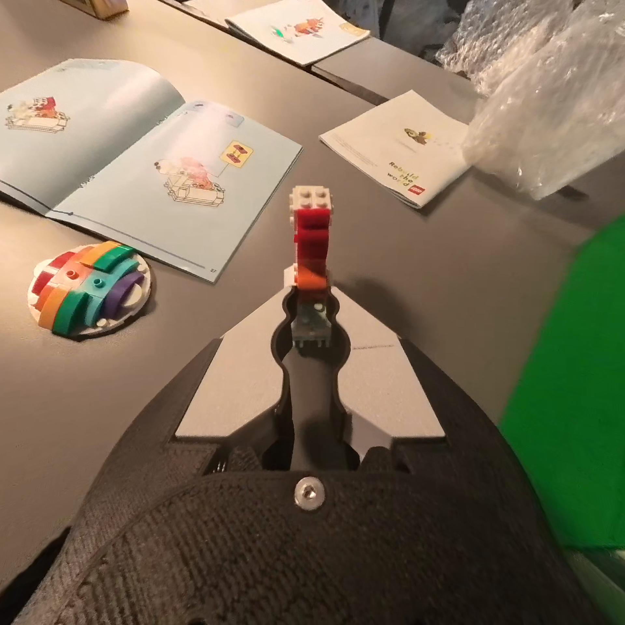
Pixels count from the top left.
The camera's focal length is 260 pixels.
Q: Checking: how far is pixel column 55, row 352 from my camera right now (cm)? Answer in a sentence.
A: From the look of it, pixel column 55, row 352 is 14.4cm from the camera.
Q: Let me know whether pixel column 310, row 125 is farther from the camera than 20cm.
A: yes
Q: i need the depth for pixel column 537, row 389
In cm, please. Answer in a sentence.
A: Pixel column 537, row 389 has a depth from the camera of 15.3cm.
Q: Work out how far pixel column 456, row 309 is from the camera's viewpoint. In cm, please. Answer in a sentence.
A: The camera sees pixel column 456, row 309 at a depth of 19.7cm.
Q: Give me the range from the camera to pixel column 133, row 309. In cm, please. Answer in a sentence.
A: From the lens, pixel column 133, row 309 is about 15.7cm away.
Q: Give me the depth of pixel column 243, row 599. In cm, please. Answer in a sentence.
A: The estimated depth of pixel column 243, row 599 from the camera is 3.9cm.
